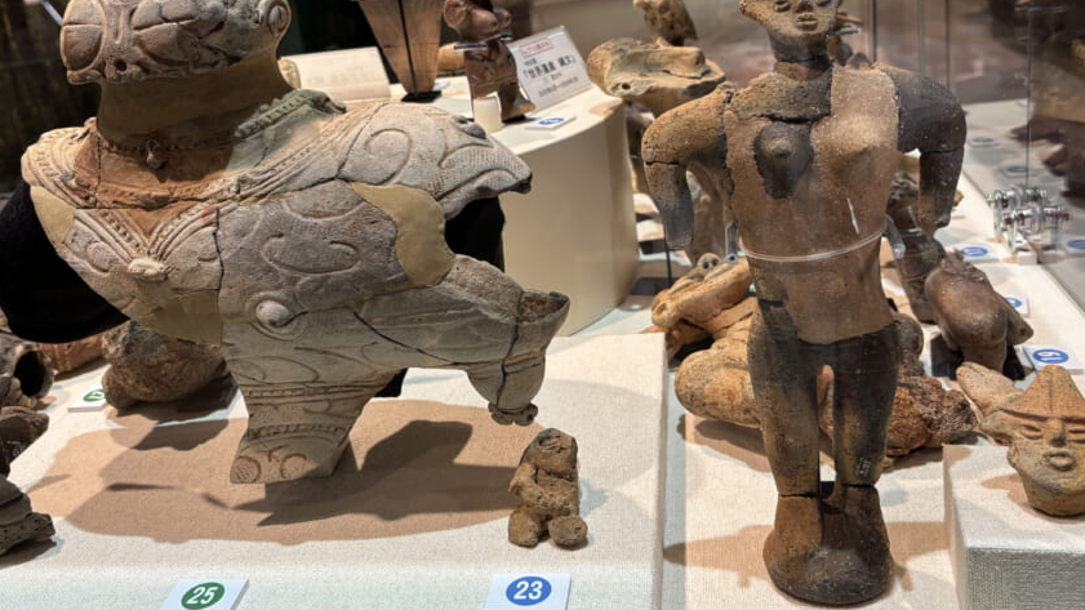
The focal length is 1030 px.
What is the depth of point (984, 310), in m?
0.686
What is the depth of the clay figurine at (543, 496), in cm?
55.5
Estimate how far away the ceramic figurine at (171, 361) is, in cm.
77.6
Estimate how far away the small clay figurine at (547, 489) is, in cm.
55.5
